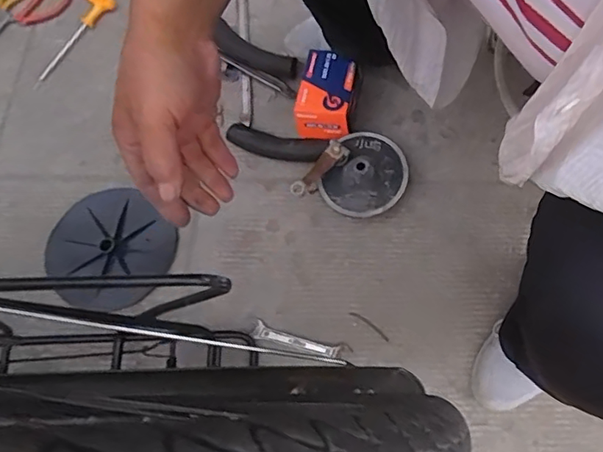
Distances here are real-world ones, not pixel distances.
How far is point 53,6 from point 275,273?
0.63 m

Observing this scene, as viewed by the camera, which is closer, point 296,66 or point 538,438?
point 538,438

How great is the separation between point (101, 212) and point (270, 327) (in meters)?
0.30

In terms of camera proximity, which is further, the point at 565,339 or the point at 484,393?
the point at 484,393

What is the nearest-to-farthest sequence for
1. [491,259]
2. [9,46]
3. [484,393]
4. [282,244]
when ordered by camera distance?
[484,393], [491,259], [282,244], [9,46]

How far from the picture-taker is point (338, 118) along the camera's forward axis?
0.76m

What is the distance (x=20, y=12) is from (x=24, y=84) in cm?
14.7

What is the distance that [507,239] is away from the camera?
698 mm

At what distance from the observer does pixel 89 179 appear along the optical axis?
862mm

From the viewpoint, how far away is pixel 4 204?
0.88 metres

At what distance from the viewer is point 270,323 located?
29.48 inches

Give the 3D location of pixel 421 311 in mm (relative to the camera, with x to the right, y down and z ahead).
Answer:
(167, 118, 707)

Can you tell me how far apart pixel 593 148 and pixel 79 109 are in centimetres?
84.1

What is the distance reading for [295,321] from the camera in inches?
29.35

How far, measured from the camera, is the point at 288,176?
31.81 inches

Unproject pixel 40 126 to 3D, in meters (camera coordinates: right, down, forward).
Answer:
(-0.383, -0.155, 0.913)

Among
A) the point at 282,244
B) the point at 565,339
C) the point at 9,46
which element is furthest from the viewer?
the point at 9,46

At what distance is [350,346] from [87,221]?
1.373ft

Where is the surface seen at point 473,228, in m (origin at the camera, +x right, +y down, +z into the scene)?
(0.249, 0.005, 0.722)

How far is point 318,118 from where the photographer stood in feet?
2.52

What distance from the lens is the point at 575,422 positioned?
2.060ft

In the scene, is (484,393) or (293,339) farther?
(293,339)

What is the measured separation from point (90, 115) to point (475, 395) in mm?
714
